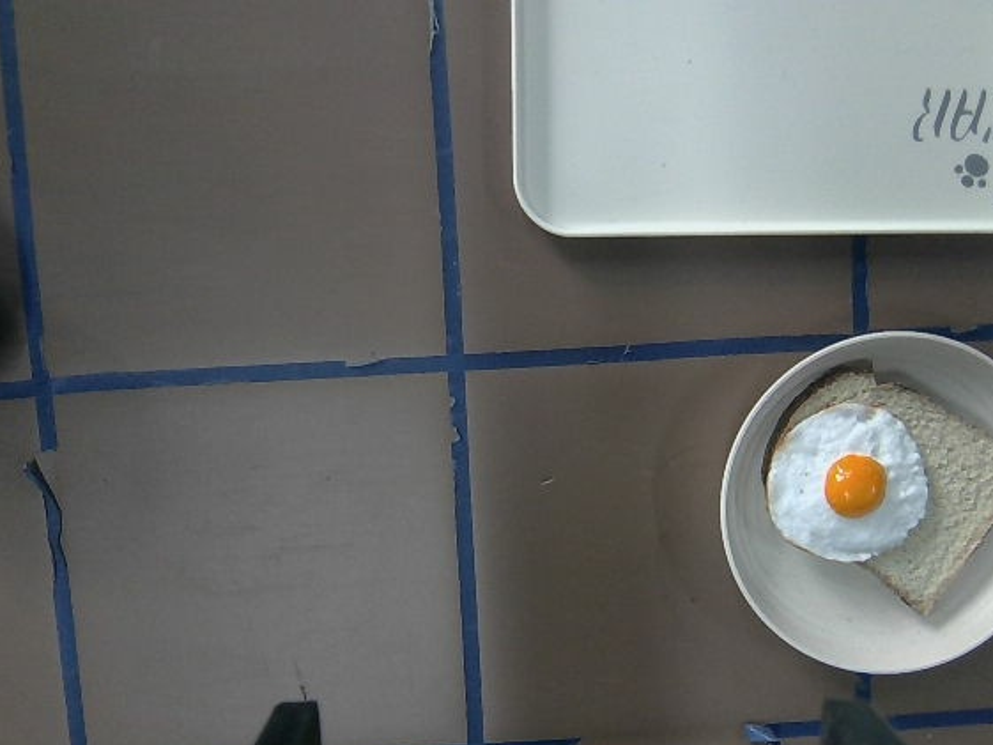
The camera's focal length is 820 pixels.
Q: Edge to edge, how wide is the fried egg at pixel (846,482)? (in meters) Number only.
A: 0.091
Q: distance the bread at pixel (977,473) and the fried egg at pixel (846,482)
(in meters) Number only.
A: 0.084
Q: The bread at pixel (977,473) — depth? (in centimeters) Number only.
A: 47.3
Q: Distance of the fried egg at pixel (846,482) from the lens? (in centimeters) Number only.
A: 45.7
